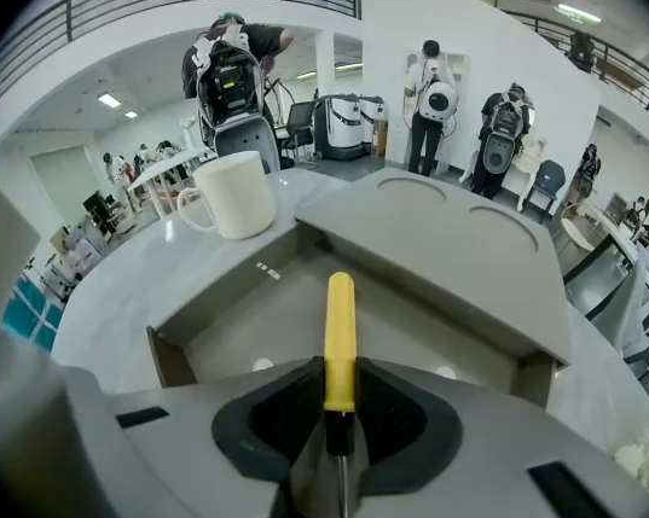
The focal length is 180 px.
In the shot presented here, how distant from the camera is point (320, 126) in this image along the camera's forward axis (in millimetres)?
2703

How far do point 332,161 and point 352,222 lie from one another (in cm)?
339.8

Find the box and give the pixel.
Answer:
[245, 322]

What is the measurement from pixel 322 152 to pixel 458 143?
2.322 m

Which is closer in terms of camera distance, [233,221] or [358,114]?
[233,221]

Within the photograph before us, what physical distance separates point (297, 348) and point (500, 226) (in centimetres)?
23.3

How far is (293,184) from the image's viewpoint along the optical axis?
14.26 inches

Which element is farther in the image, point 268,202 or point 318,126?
point 318,126

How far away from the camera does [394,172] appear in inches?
9.15

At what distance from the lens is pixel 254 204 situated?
0.209 m

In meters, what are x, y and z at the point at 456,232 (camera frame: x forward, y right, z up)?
(0.142, 0.119, 0.026)

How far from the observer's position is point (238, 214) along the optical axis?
205 mm

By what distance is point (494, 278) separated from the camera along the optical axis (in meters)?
0.104

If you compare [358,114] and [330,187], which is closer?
[330,187]

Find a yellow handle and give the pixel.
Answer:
(339,327)

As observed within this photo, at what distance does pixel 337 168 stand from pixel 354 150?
0.562m

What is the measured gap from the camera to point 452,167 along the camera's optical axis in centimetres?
255.7

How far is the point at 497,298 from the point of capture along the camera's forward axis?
0.306 ft

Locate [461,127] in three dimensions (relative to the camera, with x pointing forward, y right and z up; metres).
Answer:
(2.090, 2.087, 2.126)
